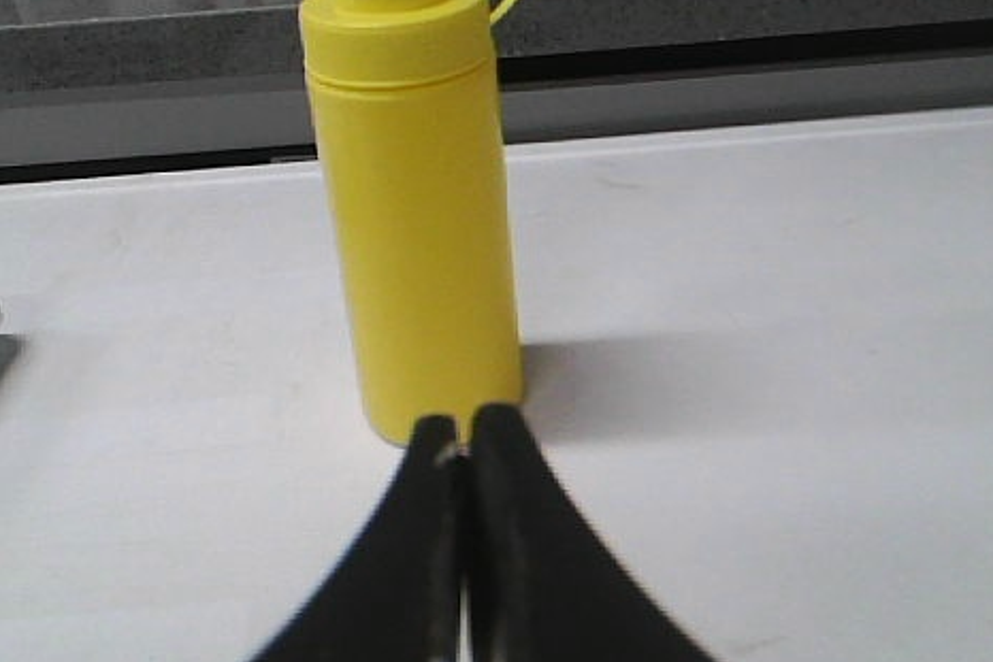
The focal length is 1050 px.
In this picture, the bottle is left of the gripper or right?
left
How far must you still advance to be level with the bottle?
Roughly 22.0 centimeters.
